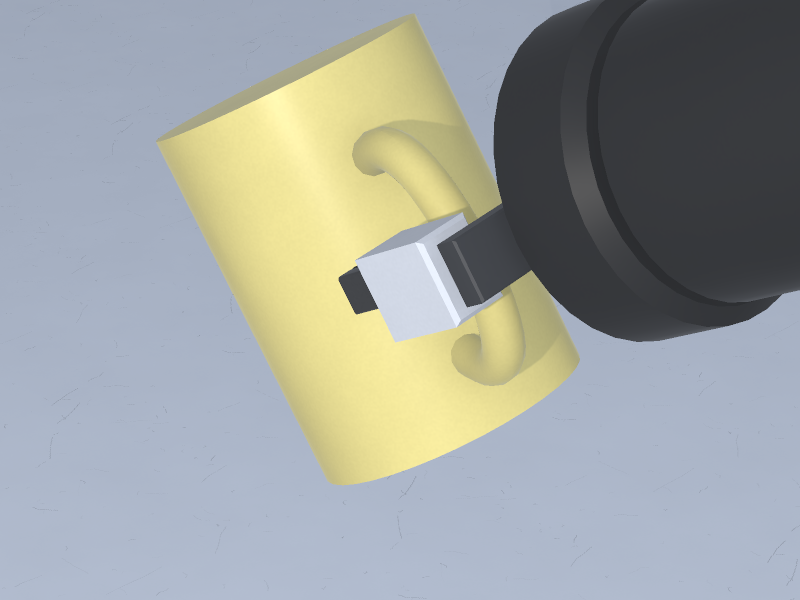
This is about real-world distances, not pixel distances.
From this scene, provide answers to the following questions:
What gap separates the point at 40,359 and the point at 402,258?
0.678 m

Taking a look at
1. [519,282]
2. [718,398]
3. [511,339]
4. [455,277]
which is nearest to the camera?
[455,277]

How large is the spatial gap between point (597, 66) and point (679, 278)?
46mm

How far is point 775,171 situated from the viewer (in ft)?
1.417

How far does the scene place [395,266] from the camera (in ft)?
1.600

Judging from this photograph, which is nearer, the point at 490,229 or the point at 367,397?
the point at 490,229

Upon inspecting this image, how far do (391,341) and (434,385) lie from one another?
15mm

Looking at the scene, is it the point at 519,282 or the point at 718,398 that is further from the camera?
the point at 718,398

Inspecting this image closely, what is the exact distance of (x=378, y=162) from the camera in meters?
0.524

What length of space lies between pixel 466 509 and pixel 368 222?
0.477 metres

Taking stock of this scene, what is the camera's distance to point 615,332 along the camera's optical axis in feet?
1.614

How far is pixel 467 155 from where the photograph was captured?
55.9cm

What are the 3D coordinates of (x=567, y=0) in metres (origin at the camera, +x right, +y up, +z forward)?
(0.121, 0.216, 1.687)

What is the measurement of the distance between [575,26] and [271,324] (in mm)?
121

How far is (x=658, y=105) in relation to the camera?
45.1 cm

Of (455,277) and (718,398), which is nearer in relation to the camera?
(455,277)

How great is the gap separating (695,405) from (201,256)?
0.990ft

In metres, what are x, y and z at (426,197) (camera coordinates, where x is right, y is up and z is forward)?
(0.006, 0.022, 0.511)

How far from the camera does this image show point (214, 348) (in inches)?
45.31

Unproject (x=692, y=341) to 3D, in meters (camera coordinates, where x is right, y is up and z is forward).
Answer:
(0.145, -0.021, 1.160)

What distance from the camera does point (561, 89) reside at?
1.539 feet

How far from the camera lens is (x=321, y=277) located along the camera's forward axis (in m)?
0.544

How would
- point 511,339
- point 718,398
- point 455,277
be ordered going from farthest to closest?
point 718,398 → point 511,339 → point 455,277
